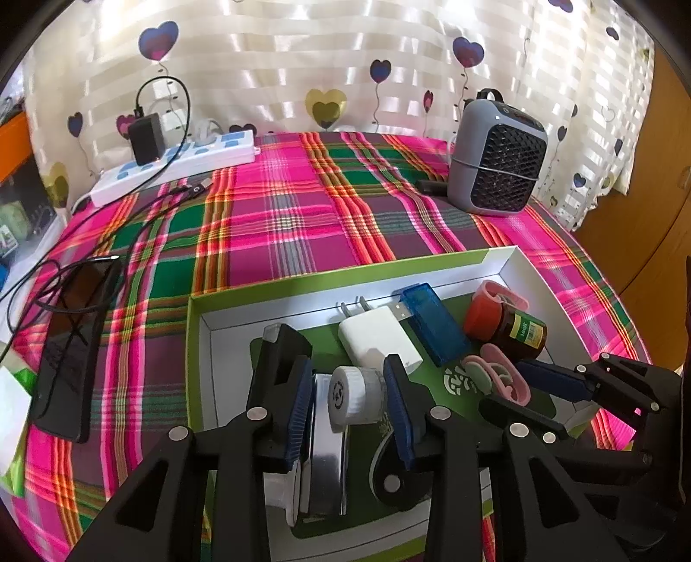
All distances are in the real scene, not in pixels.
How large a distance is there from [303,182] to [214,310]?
0.190m

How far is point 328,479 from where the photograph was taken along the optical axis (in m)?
0.100

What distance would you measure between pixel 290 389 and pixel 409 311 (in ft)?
0.313

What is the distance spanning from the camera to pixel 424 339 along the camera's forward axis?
0.157 meters

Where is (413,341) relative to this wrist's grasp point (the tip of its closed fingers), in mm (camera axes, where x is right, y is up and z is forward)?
(43, 5, 31)

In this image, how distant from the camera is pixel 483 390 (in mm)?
138

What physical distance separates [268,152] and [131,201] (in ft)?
0.660

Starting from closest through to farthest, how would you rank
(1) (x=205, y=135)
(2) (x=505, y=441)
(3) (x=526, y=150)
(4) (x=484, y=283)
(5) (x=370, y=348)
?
(2) (x=505, y=441) < (5) (x=370, y=348) < (4) (x=484, y=283) < (3) (x=526, y=150) < (1) (x=205, y=135)

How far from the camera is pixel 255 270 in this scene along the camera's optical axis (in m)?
0.186

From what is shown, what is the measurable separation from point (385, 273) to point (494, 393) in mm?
99

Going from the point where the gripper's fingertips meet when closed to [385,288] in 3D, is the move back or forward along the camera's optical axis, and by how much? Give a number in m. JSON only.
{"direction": "forward", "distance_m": 0.038}

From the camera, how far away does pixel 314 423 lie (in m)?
0.117

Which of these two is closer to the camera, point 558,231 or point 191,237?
point 191,237

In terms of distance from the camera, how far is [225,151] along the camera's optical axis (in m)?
0.274

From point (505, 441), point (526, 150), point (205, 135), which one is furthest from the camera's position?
point (205, 135)

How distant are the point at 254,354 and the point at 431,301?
4.44 inches

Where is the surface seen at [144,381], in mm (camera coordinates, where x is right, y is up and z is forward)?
(-125, -54, 125)

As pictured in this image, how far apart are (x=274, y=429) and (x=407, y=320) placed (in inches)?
4.60

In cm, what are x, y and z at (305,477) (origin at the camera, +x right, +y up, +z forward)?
(-1.8, -8.4, 10.0)

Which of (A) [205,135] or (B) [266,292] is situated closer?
(B) [266,292]

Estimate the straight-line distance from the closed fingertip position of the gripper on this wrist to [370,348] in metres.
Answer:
0.016

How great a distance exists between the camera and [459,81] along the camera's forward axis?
34.6 centimetres

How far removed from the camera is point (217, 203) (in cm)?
23.5

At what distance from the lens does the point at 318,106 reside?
35.3 centimetres

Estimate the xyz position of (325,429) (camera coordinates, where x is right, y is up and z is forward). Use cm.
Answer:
(-0.9, -6.5, 11.6)

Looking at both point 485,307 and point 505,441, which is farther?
point 485,307

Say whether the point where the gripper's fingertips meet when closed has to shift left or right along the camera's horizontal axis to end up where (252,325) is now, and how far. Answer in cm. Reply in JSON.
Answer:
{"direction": "left", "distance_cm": 5.7}
